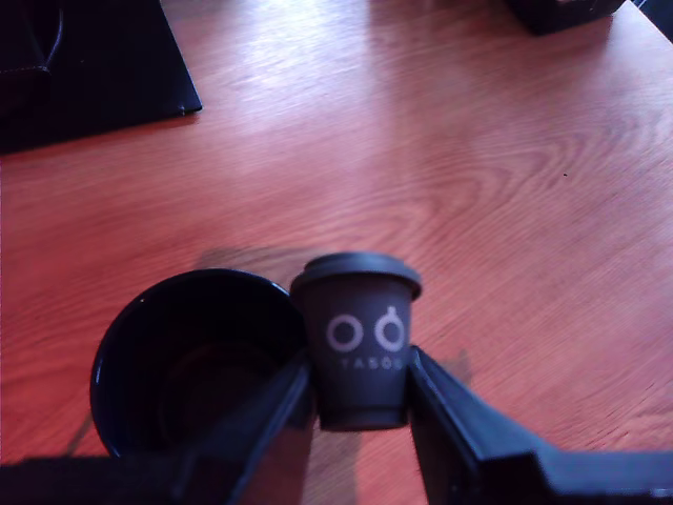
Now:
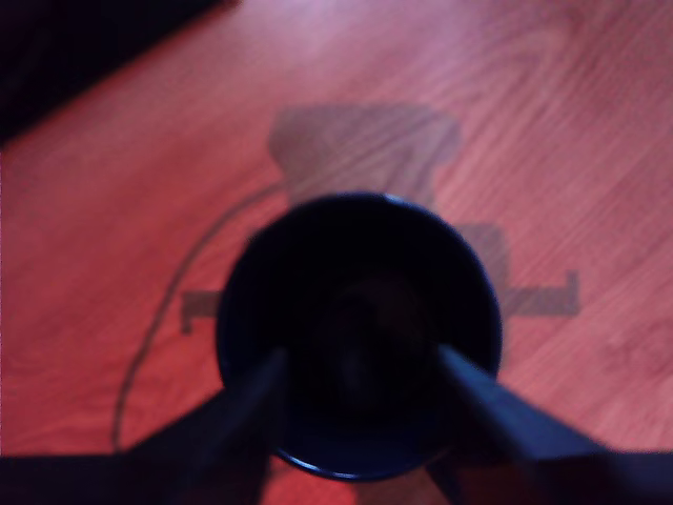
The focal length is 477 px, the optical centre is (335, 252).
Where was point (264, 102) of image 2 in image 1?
[192, 198]
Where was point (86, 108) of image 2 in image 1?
[34, 163]
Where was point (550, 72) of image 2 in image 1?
[413, 234]
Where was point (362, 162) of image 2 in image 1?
[260, 264]
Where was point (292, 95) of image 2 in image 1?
[218, 199]
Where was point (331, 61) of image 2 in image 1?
[255, 183]
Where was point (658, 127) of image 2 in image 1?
[480, 292]
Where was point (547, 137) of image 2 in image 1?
hidden
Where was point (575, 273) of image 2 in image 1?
hidden
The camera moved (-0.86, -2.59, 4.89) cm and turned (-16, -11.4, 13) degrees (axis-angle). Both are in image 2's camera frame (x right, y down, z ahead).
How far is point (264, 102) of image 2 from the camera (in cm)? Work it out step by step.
In image 1: (192, 198)
Lens distortion: small
Corrected for the turn = (192, 198) rotated by (16, 11.4, -13) degrees = (261, 86)
Shift in y = 86 - 102 = -16 px
Pixels from centre = 86 - 252 = -166 px
Depth = (focal length * move down - pixels from centre * move ahead) / shift = (477 * (-2.59) - (-166) * 4.89) / (-16) = (-1235.43 - (-811.74)) / (-16) = -423.69 / (-16) = 26.5 cm
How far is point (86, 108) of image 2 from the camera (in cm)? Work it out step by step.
In image 1: (34, 163)
Lens distortion: small
Corrected for the turn = (34, 163) rotated by (16, 11.4, -13) degrees = (111, 93)
Shift in x = 111 - 86 = 25 px
Pixels from centre = 111 - 335 = -224 px
Depth = (focal length * move right - pixels from centre * move ahead) / shift = (477 * (-0.86) - (-224) * 4.89) / 25 = (-410.22 - (-1095.36)) / 25 = 685.14 / 25 = 27.4 cm
